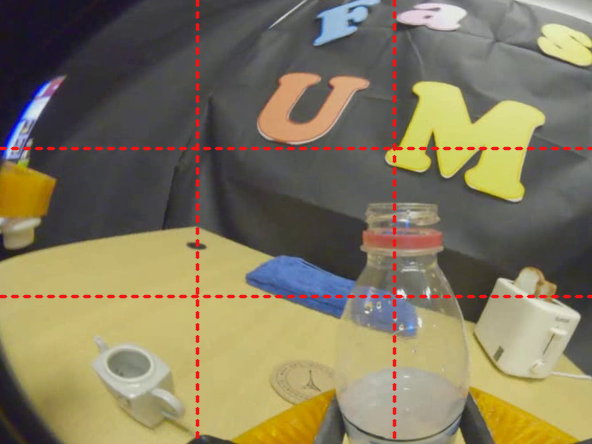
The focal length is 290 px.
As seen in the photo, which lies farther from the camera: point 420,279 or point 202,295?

Point 202,295

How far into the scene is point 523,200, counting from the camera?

19.7 in

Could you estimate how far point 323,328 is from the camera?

17.6 in

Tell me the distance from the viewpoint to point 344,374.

3.9 in

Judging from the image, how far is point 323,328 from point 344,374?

14.6 in

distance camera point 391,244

4.0 in

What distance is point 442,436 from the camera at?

3.0 in

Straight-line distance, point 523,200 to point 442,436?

25.5 in

